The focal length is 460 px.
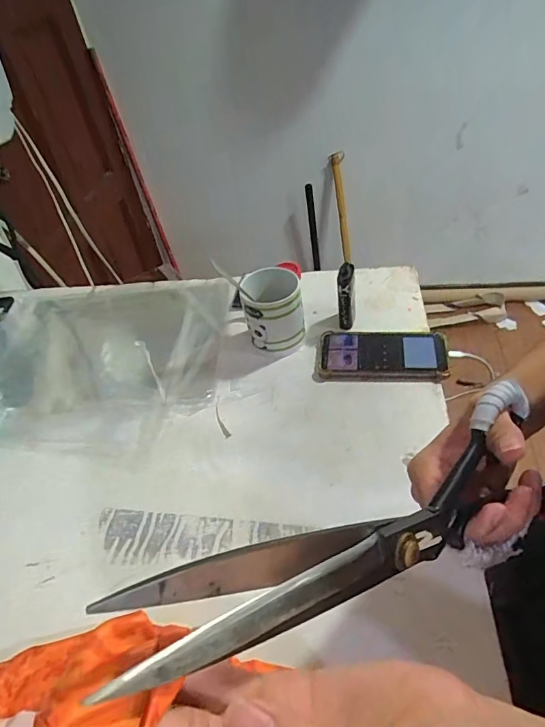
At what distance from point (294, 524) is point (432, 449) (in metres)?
0.207

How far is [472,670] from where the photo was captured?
0.368 metres

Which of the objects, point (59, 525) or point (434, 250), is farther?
point (434, 250)

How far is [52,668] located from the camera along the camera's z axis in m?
0.401

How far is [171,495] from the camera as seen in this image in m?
0.514

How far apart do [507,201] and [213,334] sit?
148.9cm

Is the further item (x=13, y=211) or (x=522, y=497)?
(x=13, y=211)

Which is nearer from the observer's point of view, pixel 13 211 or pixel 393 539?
pixel 393 539

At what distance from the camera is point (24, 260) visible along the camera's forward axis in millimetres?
824

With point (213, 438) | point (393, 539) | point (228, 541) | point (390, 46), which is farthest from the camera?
point (390, 46)

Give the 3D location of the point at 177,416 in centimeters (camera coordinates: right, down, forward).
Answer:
(-12.3, 6.8, 59.3)

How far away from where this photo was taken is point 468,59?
1.400m

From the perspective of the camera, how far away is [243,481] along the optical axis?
518 mm

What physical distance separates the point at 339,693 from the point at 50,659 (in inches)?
13.69

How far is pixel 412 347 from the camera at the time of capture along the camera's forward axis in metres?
0.617

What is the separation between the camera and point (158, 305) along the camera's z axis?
2.447ft

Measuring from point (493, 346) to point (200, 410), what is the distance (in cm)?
150.5

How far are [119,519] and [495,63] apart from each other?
1.666m

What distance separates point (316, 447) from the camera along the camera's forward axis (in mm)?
537

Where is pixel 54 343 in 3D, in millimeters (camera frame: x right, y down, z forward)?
(-339, -31, 719)

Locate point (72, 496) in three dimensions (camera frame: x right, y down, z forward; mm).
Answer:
(-230, 154, 531)

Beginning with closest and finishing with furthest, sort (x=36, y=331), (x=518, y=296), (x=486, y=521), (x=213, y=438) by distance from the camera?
(x=486, y=521) → (x=213, y=438) → (x=36, y=331) → (x=518, y=296)

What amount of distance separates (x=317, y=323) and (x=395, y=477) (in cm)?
26.9
